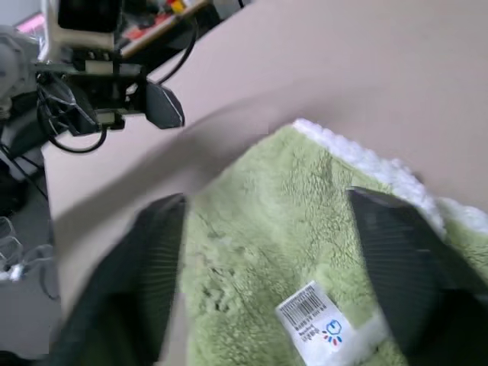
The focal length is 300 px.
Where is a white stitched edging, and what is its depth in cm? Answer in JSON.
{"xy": [374, 168], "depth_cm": 18.7}
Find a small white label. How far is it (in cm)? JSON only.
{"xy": [319, 329], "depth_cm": 14.5}
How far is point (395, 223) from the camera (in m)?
0.073
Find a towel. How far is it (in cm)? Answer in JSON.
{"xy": [270, 228], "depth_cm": 20.1}
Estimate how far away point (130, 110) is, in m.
0.244
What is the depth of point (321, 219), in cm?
18.8
